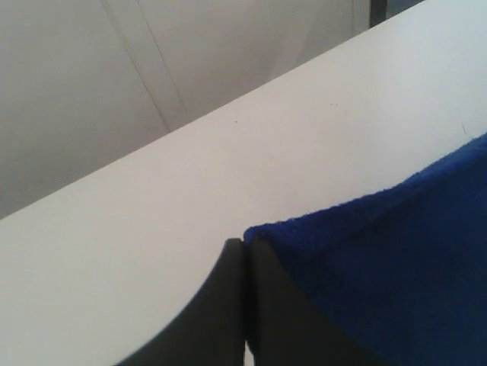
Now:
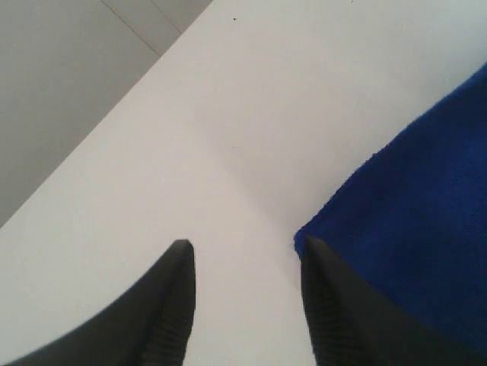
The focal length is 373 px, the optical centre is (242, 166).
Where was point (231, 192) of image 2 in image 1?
[208, 220]
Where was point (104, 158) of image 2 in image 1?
[124, 176]
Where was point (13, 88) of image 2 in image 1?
[42, 99]
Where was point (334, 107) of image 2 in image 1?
[279, 189]
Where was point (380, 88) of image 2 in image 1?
[305, 186]
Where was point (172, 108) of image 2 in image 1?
[181, 159]
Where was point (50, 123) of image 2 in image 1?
[57, 133]
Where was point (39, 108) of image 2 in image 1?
[54, 119]
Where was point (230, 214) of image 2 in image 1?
[204, 232]
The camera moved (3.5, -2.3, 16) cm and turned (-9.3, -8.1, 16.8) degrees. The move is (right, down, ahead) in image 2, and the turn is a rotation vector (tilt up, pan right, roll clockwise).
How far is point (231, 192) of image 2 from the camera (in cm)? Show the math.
Same point in image 1: (208, 220)
Lens distortion: small
Corrected for the turn = (208, 220) rotated by (9.3, 8.1, -16.8) degrees = (268, 160)
Shift in x = 268 - 231 = 37 px
Pixels from centre = 268 - 242 = 26 px
Depth = (focal length × move right - pixels from centre × move ahead) / shift = (373 × 3.5 - 26 × 16) / 37 = (1305.5 - 416) / 37 = 889.5 / 37 = 24.0 cm
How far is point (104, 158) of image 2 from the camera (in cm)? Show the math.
Same point in image 1: (124, 176)
Lens distortion: small
Corrected for the turn = (124, 176) rotated by (9.3, 8.1, -16.8) degrees = (178, 142)
Shift in x = 178 - 104 = 74 px
Pixels from centre = 178 - 242 = -64 px
Depth = (focal length × move right - pixels from centre × move ahead) / shift = (373 × 3.5 - (-64) × 16) / 74 = (1305.5 - (-1024)) / 74 = 2329.5 / 74 = 31.5 cm
